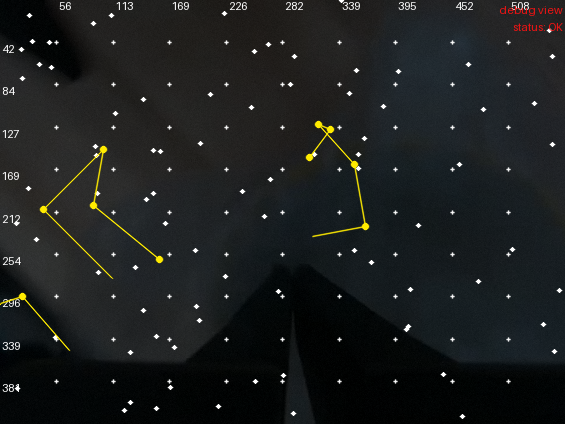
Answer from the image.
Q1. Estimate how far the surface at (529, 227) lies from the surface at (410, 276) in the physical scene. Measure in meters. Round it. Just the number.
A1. 0.05

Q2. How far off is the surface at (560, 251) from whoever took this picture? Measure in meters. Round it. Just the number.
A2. 0.16

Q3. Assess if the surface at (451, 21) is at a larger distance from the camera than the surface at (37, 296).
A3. No.

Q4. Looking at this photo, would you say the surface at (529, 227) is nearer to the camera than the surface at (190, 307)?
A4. Yes.

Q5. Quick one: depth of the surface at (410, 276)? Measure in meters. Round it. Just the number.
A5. 0.15

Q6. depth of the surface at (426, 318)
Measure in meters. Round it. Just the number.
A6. 0.15

